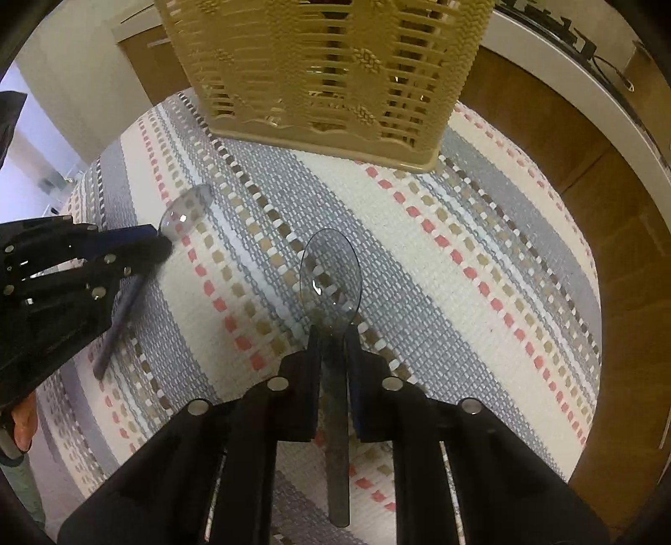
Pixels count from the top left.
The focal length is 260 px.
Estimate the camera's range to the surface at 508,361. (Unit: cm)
12 cm.

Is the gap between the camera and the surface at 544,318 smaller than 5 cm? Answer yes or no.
No.

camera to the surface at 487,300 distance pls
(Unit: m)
0.13 m.

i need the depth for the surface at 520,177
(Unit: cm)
16 cm.

